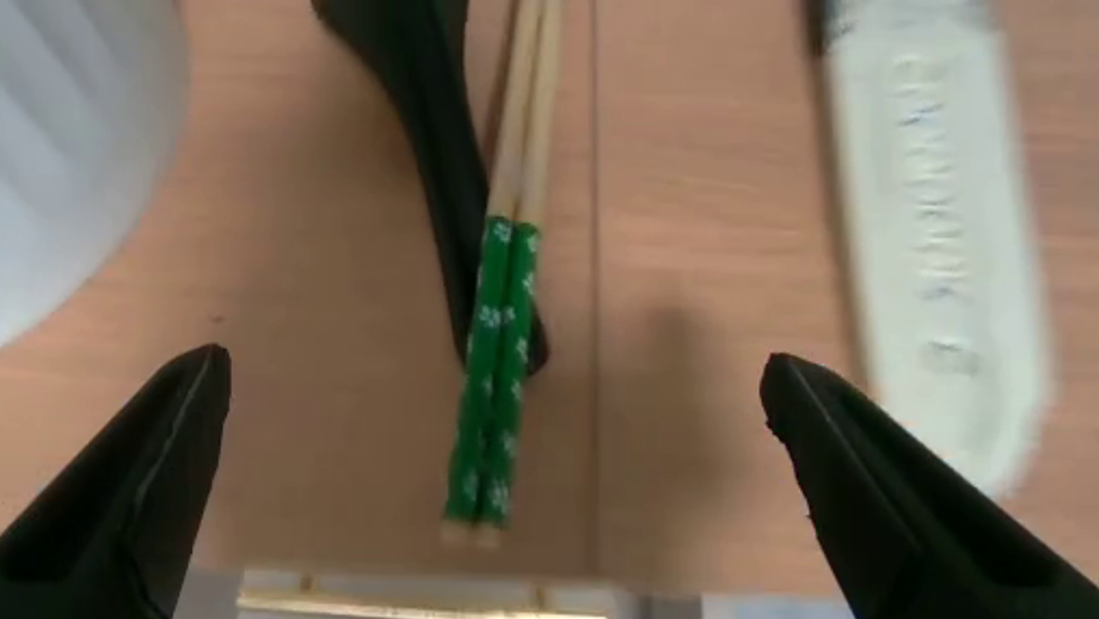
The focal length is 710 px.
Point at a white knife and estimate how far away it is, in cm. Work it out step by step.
Pixel: (937, 217)
Edges: (848, 259), (1030, 233)
Span in pixels = √((1030 − 848)² + (259 − 233)²) = 184 px
Actual span ≈ 4.5 cm
Distance = focal length × actual span ÷ span in pixels = 710 × 4.5 ÷ 184 = 17.4 cm
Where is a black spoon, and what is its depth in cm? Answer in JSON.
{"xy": [427, 130], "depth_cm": 18.2}
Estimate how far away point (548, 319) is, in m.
0.185
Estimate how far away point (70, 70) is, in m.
0.152
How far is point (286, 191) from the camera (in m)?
0.195
